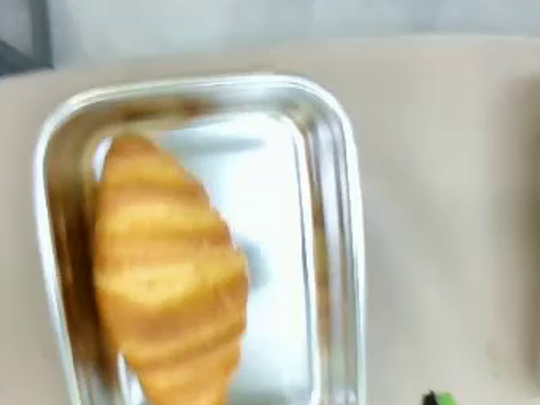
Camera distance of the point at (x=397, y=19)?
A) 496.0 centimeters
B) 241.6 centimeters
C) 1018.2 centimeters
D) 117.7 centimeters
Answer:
D) 117.7 centimeters
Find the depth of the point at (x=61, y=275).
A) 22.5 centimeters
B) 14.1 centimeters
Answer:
A) 22.5 centimeters
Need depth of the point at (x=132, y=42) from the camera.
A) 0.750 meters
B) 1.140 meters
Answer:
B) 1.140 meters
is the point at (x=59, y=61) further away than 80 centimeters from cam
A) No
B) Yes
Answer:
B) Yes
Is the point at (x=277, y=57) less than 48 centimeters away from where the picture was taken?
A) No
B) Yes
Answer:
B) Yes
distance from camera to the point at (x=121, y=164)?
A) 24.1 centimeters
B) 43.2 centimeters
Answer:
A) 24.1 centimeters
